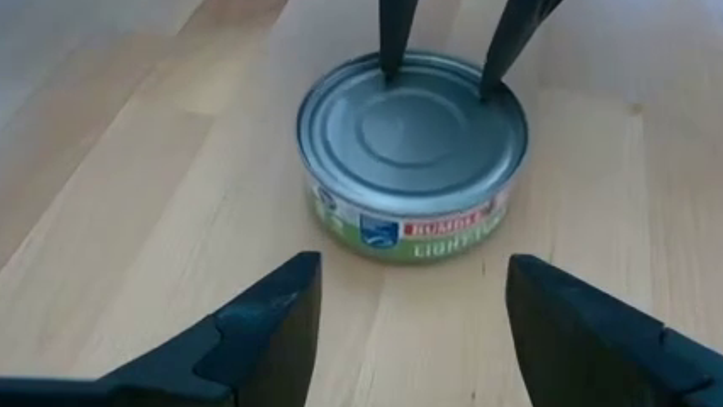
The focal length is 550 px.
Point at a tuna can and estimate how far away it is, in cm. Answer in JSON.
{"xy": [413, 150], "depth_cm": 19.5}
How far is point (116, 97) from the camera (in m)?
0.253
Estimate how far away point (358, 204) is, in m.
0.181
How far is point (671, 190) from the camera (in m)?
0.216
